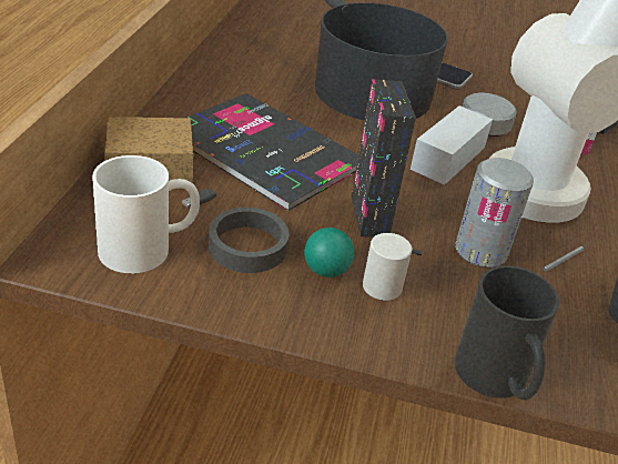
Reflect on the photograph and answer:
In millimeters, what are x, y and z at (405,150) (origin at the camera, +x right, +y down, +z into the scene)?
(111, -94, 873)

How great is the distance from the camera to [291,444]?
1.512m

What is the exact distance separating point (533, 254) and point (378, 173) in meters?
0.233

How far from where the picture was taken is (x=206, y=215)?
94.7 cm

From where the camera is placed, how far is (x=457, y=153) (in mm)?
1049

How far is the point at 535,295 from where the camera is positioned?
2.504ft

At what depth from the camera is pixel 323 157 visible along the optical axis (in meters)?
1.061

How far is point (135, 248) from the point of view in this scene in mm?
830

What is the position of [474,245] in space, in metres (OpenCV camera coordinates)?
(0.198, 0.017, 0.910)

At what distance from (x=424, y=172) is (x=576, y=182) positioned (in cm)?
20.8

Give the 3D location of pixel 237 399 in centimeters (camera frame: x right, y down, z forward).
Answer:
(-14.6, 34.3, 158.5)

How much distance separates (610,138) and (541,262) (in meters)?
0.391

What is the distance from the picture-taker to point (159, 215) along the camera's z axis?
0.824 meters

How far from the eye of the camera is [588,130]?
3.086ft

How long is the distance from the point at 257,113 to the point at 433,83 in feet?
0.924

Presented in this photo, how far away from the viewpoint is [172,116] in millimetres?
1125

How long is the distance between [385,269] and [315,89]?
1.616 ft
